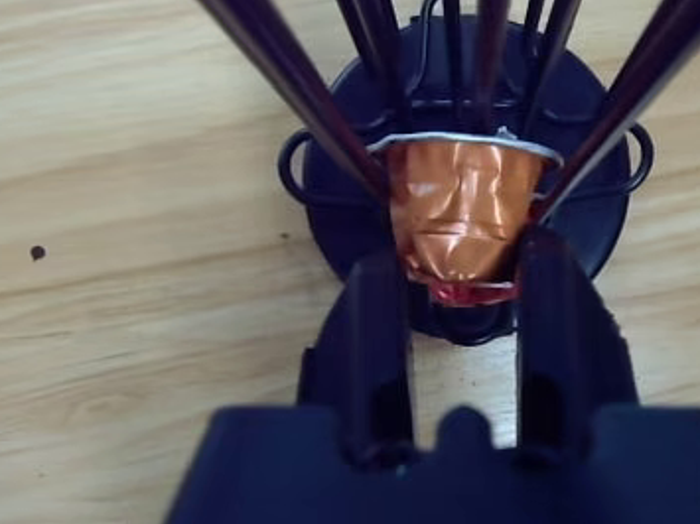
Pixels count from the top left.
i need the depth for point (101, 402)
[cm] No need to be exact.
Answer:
21 cm
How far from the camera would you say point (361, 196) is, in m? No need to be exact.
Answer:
0.20 m
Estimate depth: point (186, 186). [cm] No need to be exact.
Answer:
22 cm
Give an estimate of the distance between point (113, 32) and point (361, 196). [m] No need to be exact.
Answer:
0.11 m
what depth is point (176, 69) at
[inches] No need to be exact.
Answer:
9 in
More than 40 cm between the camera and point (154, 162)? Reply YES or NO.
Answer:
NO
